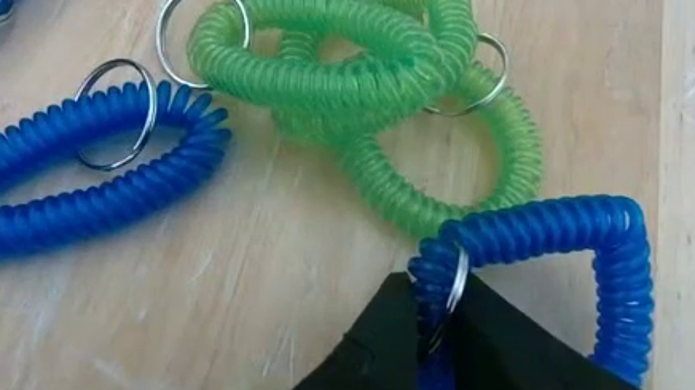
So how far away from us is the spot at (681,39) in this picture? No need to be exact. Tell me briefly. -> Around 14 cm.
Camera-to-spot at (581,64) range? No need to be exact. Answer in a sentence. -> The camera is 14 cm from the spot at (581,64).
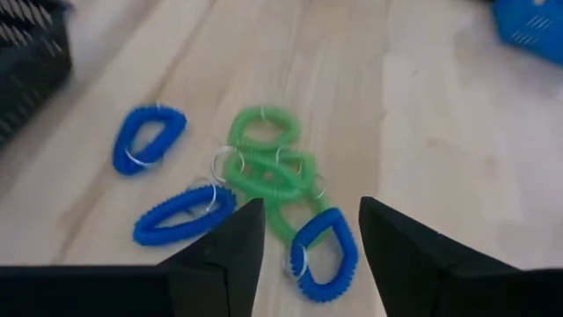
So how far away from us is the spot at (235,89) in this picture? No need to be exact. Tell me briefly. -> Around 24 cm.
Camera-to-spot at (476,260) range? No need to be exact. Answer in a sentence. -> The camera is 6 cm from the spot at (476,260).
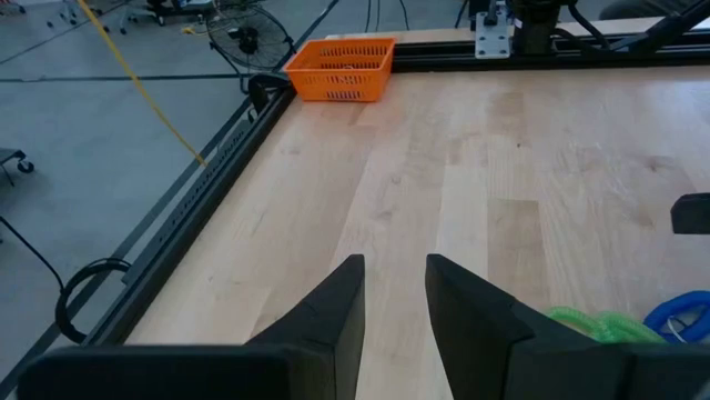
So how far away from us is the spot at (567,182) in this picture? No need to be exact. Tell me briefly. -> Around 37 cm.
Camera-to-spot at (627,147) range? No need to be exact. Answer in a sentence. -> The camera is 39 cm from the spot at (627,147).
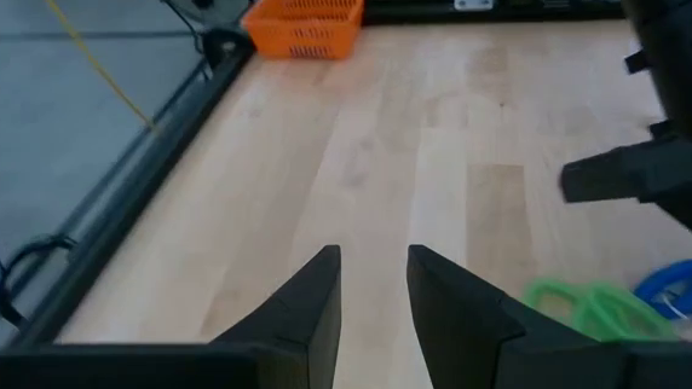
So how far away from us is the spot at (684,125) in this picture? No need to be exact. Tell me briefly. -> Around 20 cm.
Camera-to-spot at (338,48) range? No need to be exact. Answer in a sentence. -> The camera is 51 cm from the spot at (338,48).
